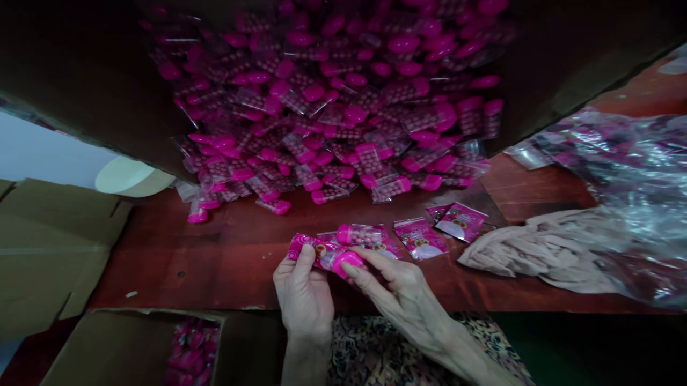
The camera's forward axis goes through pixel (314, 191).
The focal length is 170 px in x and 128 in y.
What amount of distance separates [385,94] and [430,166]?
0.582ft

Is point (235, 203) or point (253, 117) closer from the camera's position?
point (253, 117)

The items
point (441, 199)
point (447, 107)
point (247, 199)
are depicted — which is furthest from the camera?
point (247, 199)

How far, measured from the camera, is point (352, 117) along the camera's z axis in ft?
0.941

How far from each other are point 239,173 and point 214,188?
71mm

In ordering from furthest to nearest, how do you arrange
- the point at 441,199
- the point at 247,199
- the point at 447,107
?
the point at 247,199, the point at 441,199, the point at 447,107

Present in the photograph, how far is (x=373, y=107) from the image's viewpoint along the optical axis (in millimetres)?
282

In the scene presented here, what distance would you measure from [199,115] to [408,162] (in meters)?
0.391

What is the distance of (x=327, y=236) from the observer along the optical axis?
0.299 meters

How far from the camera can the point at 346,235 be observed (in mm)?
277

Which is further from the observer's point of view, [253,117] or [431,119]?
[253,117]

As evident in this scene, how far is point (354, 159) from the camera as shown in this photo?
310mm

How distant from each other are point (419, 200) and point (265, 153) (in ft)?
0.963

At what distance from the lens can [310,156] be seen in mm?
306

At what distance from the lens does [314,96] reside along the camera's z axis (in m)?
0.285

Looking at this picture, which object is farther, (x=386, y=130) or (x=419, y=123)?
(x=386, y=130)

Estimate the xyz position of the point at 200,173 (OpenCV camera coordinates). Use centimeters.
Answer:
(-22.3, -4.7, 33.0)

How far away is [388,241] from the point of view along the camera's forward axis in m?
0.276

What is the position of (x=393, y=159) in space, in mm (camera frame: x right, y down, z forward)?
(157, -84, 338)

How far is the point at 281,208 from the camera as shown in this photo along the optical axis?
0.328 metres

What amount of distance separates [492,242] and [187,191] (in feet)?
1.937

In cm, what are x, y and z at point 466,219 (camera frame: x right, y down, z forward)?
(24.2, 5.8, 27.0)

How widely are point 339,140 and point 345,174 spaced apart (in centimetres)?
10.9
